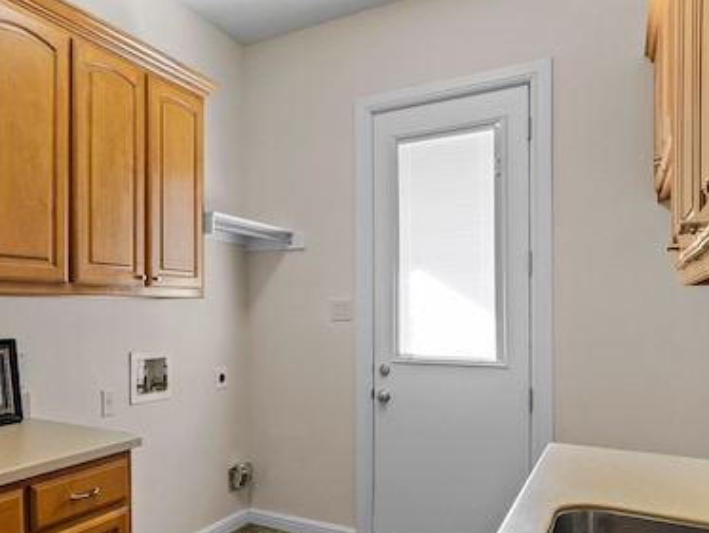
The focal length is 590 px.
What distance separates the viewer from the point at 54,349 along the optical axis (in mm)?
2236

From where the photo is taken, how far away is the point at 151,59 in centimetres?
234

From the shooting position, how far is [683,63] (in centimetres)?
113

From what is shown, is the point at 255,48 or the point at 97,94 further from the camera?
the point at 255,48

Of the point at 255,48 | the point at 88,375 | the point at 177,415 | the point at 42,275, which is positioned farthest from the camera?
the point at 255,48

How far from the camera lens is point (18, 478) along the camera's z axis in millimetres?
1451

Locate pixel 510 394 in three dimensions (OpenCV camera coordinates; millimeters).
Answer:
(728, 622, 2926)

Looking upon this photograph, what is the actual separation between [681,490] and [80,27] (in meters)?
2.31

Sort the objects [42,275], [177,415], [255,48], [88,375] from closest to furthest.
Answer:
[42,275] < [88,375] < [177,415] < [255,48]

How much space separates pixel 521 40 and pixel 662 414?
1.80 m

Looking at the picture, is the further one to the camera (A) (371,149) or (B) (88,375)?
(A) (371,149)

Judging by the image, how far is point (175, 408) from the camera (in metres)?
2.90

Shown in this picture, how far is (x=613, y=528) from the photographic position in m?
1.41

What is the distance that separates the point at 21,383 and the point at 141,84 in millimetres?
1278

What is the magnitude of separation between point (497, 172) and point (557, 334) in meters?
0.82

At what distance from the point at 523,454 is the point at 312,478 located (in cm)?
115

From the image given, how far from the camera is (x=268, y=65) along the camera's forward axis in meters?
3.59

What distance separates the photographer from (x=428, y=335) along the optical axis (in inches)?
123

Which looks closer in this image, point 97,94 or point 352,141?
point 97,94

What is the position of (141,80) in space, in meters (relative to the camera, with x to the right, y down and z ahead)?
(-0.86, -0.74, 2.31)

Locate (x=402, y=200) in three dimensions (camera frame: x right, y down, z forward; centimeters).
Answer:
(23, -34, 322)

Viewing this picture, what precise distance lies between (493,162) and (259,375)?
1748 mm

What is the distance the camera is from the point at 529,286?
9.62ft
